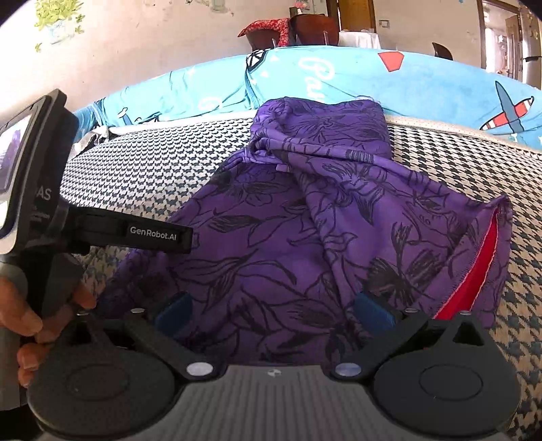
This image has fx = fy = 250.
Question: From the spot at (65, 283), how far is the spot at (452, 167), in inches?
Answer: They're about 17.4 in apart.

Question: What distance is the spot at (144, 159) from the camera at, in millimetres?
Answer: Estimated at 465 mm.

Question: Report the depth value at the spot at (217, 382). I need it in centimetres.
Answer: I'd estimate 5.1 cm.

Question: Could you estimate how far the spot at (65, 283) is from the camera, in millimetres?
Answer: Depth: 124 mm.

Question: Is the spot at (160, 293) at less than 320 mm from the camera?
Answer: yes

